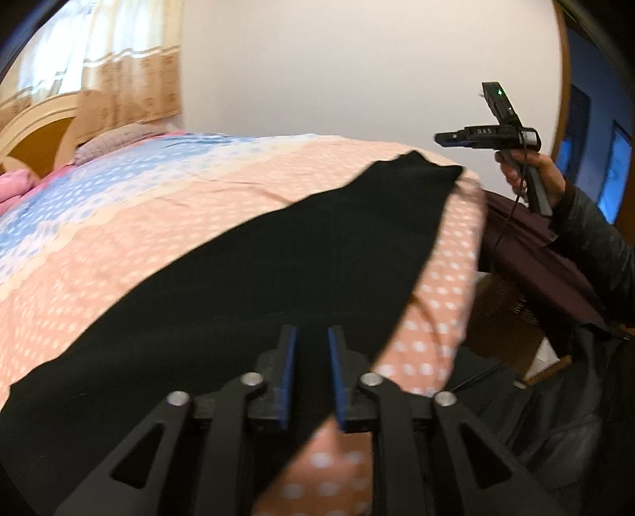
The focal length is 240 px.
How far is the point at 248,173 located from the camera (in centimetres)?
42.8

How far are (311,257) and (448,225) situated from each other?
0.215 m

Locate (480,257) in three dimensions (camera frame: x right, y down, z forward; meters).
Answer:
(0.352, -0.028, 0.413)

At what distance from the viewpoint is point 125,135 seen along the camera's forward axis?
3.271 ft

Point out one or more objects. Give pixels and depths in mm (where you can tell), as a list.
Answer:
- bedspread (159,222): 264 mm
- curtain (119,60)
- pillows (111,139)
- headboard (36,135)
- pants (278,278): 175 mm

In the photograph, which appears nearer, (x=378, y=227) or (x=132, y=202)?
(x=378, y=227)

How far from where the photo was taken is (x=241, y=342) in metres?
0.131

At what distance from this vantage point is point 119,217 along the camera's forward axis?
0.285 meters

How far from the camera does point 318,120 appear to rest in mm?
1367

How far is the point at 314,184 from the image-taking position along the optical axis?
34.3 centimetres

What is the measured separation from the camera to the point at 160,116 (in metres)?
1.316

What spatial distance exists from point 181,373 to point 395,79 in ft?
4.918

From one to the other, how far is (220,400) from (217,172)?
1.558ft

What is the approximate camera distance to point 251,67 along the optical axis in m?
1.336

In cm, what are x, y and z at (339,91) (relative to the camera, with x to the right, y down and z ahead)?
(17.3, -109.1, 116.9)

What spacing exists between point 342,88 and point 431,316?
4.883 feet

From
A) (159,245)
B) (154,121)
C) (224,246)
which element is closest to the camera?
(224,246)

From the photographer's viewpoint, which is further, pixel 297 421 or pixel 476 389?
pixel 476 389
